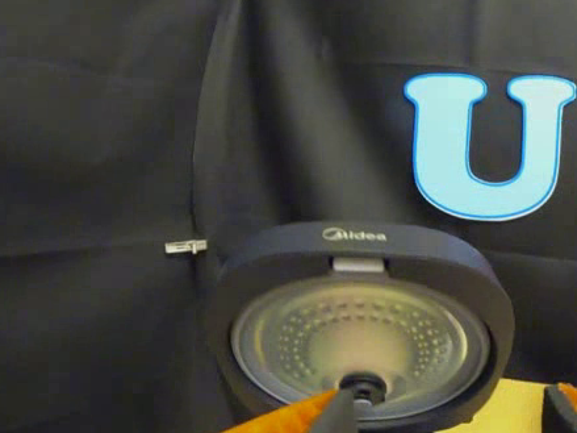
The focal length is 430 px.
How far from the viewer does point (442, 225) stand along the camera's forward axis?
74.3 cm

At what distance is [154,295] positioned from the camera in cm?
93.5

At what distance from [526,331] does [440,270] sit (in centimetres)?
58.8

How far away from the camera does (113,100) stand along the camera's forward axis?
0.81m

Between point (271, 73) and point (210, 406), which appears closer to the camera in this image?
point (271, 73)

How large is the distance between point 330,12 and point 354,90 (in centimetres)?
23.6

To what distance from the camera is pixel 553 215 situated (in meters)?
0.62

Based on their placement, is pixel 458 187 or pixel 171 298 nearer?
pixel 458 187

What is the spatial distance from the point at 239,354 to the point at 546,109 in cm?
66.7

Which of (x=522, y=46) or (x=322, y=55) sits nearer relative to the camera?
(x=522, y=46)

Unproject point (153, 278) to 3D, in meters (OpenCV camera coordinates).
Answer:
(-0.324, 0.156, 0.935)

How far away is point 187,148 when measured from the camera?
3.272 ft

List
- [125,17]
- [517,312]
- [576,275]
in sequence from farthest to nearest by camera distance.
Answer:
[125,17]
[517,312]
[576,275]

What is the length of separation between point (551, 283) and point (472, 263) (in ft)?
1.79

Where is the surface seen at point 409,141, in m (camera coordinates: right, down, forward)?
(0.228, -0.165, 0.772)

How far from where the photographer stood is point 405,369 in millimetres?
318

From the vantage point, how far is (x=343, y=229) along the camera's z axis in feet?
0.83

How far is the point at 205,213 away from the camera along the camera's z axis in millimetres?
1023

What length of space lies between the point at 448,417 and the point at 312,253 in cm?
23.1

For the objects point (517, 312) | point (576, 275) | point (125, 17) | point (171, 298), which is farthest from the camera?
point (171, 298)

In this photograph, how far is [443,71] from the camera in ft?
2.38

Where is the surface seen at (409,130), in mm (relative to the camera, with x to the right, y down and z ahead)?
(228, -189, 771)

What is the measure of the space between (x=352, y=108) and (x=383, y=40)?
0.582ft
